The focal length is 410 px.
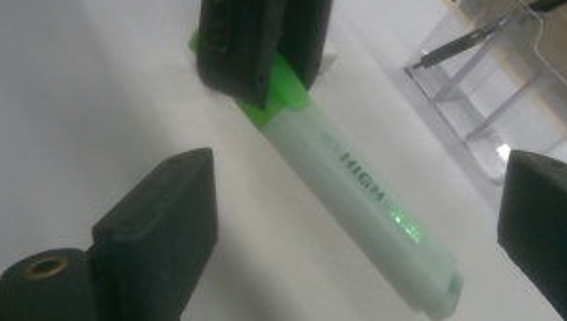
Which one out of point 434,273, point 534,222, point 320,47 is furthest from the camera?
point 320,47

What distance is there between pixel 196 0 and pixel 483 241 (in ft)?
0.810

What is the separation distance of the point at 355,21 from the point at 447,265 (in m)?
0.281

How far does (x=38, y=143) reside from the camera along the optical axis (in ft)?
0.576

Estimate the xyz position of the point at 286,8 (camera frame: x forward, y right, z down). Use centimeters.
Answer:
(14.1, 0.1, -5.3)

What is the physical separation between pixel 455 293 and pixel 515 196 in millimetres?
46

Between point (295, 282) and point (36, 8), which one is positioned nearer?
point (295, 282)

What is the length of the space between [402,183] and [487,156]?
9.1 centimetres

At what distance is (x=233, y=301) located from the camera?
0.171 meters

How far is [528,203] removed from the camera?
0.084 meters

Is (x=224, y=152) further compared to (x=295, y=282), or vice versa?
(x=224, y=152)

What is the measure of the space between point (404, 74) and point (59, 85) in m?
0.253

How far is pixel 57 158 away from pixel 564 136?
289 millimetres

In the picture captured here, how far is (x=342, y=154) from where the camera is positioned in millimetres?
132

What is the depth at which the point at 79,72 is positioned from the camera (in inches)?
8.00

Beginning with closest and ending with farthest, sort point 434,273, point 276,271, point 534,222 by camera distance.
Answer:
point 534,222 < point 434,273 < point 276,271

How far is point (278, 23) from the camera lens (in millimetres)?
114

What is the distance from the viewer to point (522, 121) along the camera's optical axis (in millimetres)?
270

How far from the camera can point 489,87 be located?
0.932 ft

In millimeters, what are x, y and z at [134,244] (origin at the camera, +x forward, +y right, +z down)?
(65, -23, 13)

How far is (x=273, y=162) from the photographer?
22.2cm

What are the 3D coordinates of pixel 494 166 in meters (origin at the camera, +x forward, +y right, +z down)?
(0.295, 0.160, 0.004)

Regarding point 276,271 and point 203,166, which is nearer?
point 203,166
